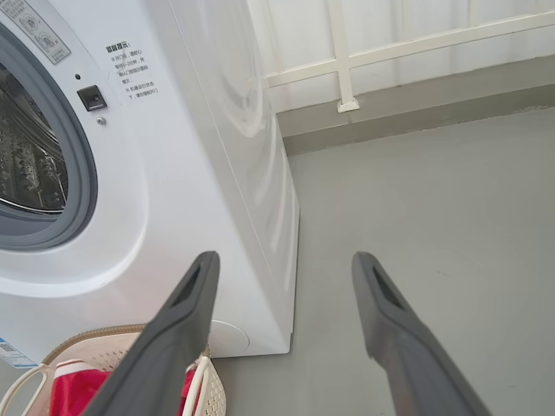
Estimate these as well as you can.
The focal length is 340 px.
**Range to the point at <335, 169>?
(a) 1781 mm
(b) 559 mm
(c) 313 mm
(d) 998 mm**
(d) 998 mm

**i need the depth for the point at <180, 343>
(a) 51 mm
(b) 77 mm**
(b) 77 mm

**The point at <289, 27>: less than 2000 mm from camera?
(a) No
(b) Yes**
(b) Yes

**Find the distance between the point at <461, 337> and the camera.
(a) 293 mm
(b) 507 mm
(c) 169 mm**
(b) 507 mm

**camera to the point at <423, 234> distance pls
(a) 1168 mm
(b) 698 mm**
(b) 698 mm

